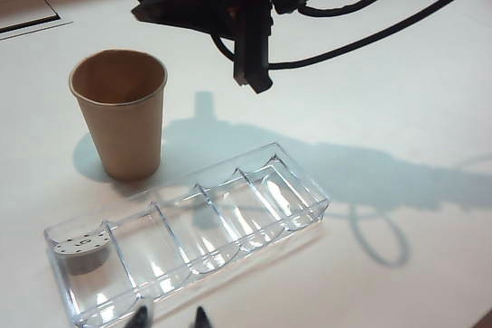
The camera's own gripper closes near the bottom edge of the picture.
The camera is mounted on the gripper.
### Quick one: lateral offset from the jaws to the tan paper cup?
It comes to 74 millimetres left.

### How far to go forward till I'm level with the tan paper cup?
Close to 276 millimetres.

